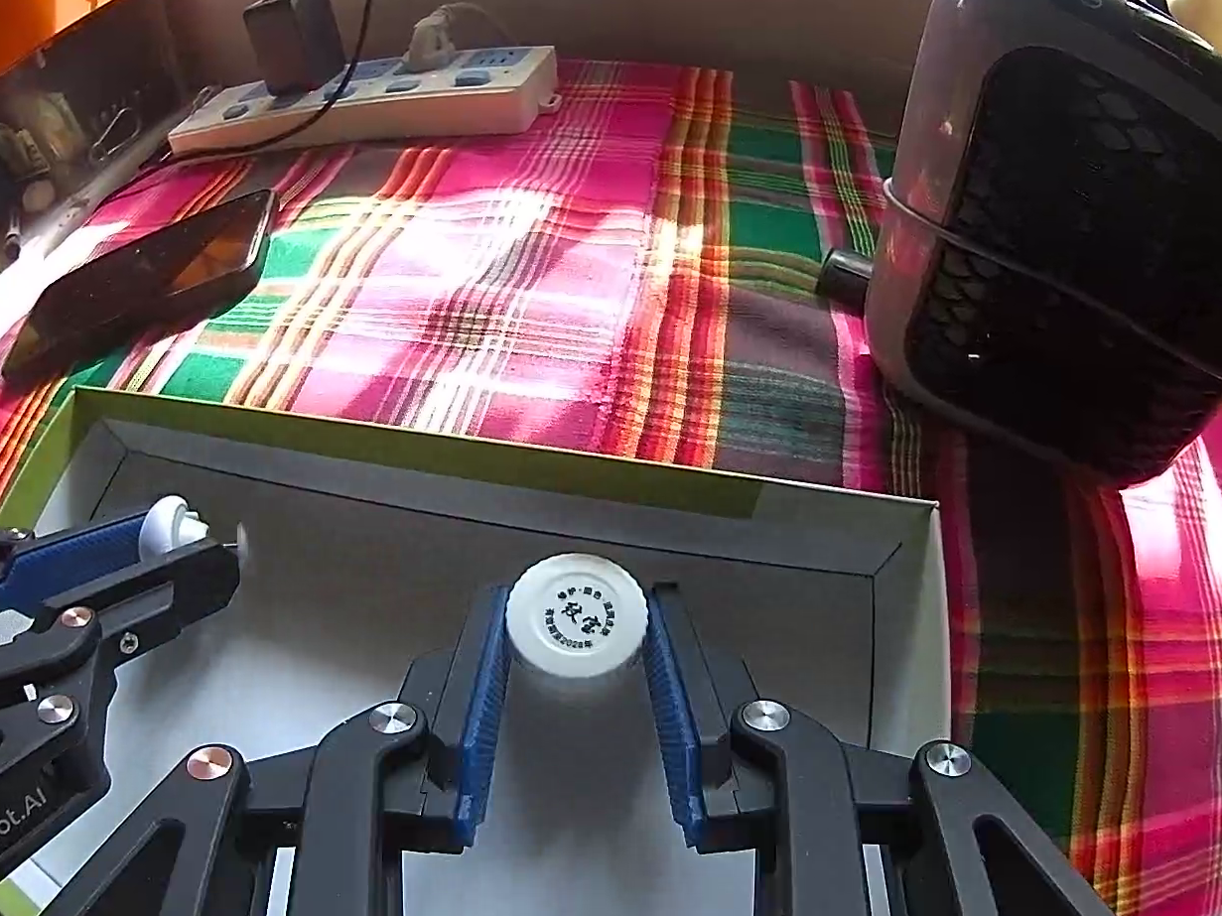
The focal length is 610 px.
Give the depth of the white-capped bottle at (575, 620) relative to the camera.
approx. 10.9 cm
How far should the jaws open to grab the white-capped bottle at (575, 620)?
approx. 2.6 cm
